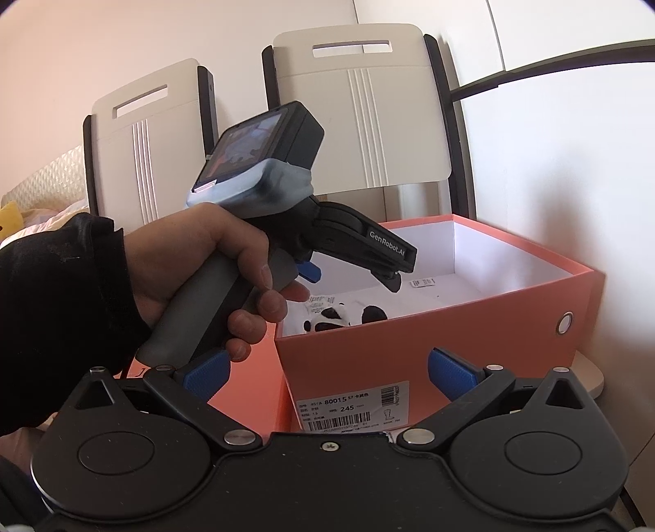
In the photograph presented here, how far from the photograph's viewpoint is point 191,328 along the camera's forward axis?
146mm

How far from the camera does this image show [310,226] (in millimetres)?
187

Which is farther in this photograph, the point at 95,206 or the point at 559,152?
the point at 95,206

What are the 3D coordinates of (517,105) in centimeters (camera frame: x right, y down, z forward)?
(25.2, -23.2, 31.1)

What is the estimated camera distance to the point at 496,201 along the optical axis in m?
0.438

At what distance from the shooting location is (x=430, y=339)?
0.210m

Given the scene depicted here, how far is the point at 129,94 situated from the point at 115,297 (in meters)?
0.612

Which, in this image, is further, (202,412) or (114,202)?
(114,202)

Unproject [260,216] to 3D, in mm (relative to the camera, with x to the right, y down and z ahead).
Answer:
(-42, -35, 174)

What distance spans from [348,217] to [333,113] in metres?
0.380

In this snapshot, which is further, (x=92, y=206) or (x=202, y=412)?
(x=92, y=206)

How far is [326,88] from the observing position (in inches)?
18.41

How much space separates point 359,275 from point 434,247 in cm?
14.7

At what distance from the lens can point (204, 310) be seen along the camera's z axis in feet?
0.499

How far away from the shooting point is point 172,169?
507mm

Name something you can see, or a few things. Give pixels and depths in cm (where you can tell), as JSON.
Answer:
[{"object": "box", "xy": [491, 327], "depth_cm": 21.5}, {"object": "plush", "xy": [344, 317]}]

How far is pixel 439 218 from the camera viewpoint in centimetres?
52.0

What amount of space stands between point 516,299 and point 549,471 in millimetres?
202
